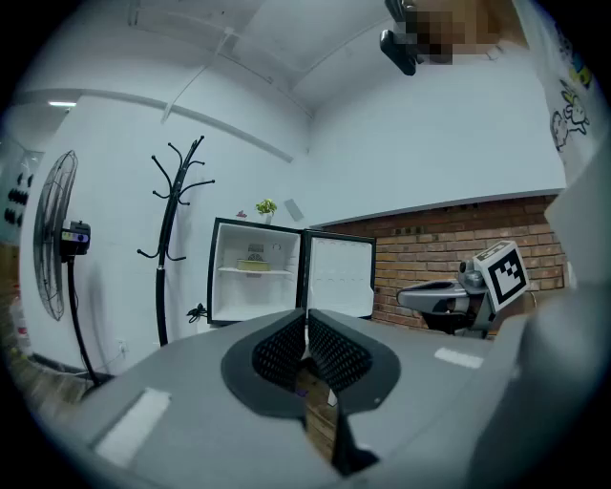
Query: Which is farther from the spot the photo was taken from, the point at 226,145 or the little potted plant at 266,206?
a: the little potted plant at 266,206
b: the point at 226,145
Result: b
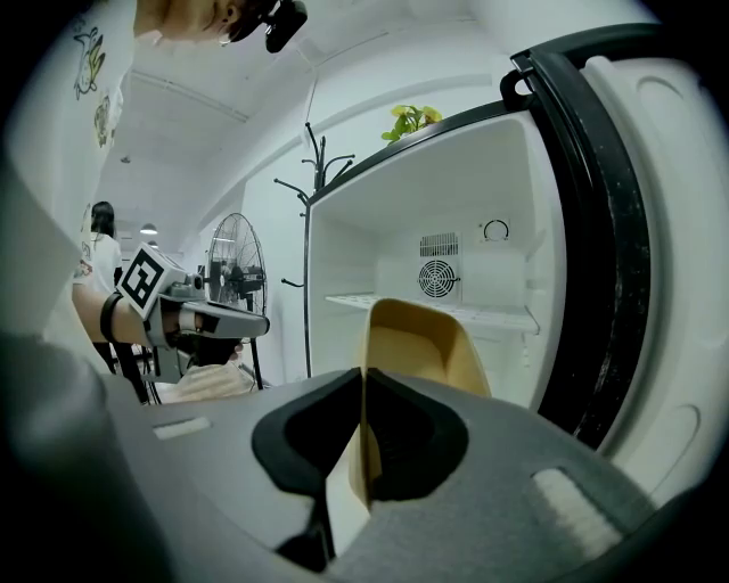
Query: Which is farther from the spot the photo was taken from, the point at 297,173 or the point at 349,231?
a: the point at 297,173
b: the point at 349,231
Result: a
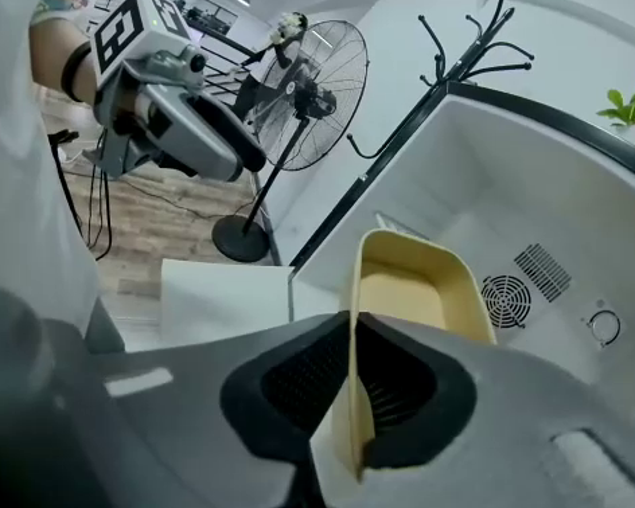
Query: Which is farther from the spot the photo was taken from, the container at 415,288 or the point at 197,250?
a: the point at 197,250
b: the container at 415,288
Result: a
